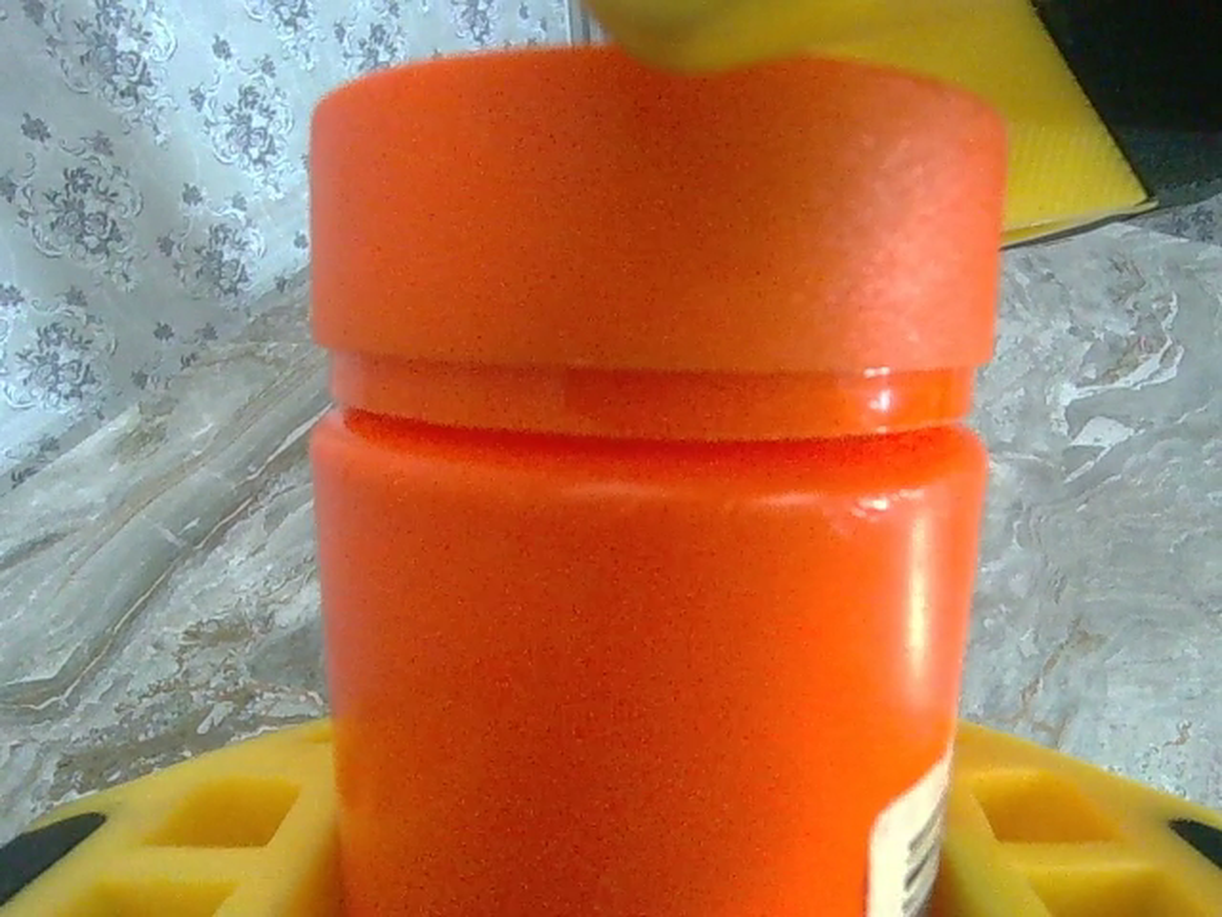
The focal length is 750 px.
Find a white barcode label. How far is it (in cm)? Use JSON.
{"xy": [905, 839], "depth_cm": 5.6}
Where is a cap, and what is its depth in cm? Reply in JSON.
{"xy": [575, 239], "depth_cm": 4.5}
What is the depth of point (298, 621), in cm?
34.7
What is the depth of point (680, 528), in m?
0.046
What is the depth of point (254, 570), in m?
0.367
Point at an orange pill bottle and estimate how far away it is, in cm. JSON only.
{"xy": [655, 325], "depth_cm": 4.5}
